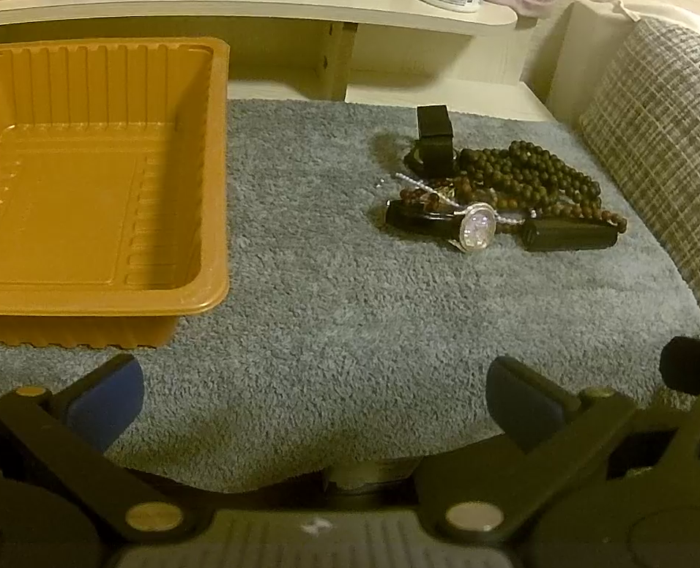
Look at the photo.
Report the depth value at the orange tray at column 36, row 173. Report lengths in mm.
about 343 mm
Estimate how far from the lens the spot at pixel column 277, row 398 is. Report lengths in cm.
about 26.6 cm
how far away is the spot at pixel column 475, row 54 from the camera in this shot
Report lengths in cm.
about 54.9 cm
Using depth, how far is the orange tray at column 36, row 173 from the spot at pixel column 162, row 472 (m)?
about 0.246 m
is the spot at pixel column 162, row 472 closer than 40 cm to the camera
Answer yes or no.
yes
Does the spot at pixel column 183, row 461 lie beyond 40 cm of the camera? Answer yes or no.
no
